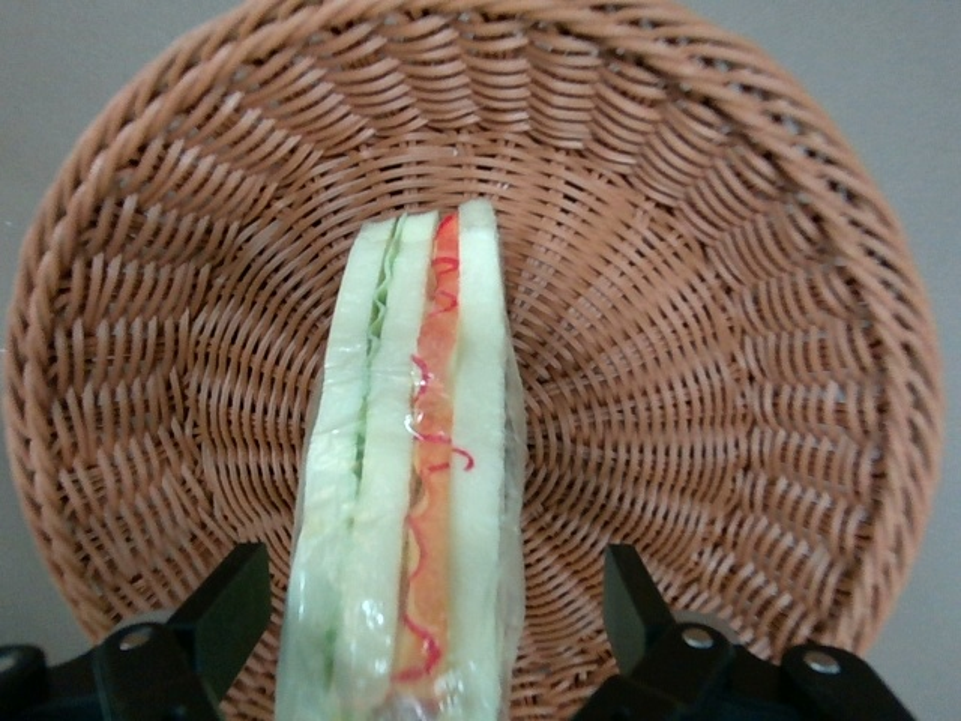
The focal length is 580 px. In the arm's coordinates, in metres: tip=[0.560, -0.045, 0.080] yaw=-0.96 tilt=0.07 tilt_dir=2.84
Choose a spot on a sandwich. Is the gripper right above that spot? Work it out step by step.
Sandwich: at (413, 497)
Going straight down, the gripper lands at: (441, 554)
Gap right in the picture ≈ -0.003 m
Gap up in the picture ≈ 0.027 m
Picture right, in the arm's axes = (cos(yaw), sin(yaw)) = (cos(-0.96), sin(-0.96)) = (0.574, -0.819)
Picture up, in the arm's axes = (-sin(yaw), cos(yaw)) = (0.819, 0.574)
Move = gap right × picture right + gap up × picture up = -0.003 × (0.574, -0.819) + 0.027 × (0.819, 0.574) = (0.020, 0.018) m
Goal = tip + move = (0.560, -0.045) + (0.020, 0.018) = (0.580, -0.027) m
Distance to move = √(0.020² + 0.018²) = 0.027 m
Lined up (within 0.02 m)? 0.027 ≥ 0.02, so no
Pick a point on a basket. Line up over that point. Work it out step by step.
Basket: at (721, 377)
Going straight down, the gripper lands at: (441, 554)
Gap right in the picture ≈ 0.096 m
Gap up in the picture ≈ 0.036 m
Picture right, in the arm's axes = (cos(yaw), sin(yaw)) = (cos(-0.96), sin(-0.96)) = (0.574, -0.819)
Picture up, in the arm's axes = (-sin(yaw), cos(yaw)) = (0.819, 0.574)
Move = gap right × picture right + gap up × picture up = 0.096 × (0.574, -0.819) + 0.036 × (0.819, 0.574) = (0.085, -0.058) m
Goal = tip + move = (0.560, -0.045) + (0.085, -0.058) = (0.645, -0.103) m
Distance to move = √(0.085² + (-0.058)²) = 0.103 m
Already lined up (within 0.02 m)? 0.103 ≥ 0.02, so no
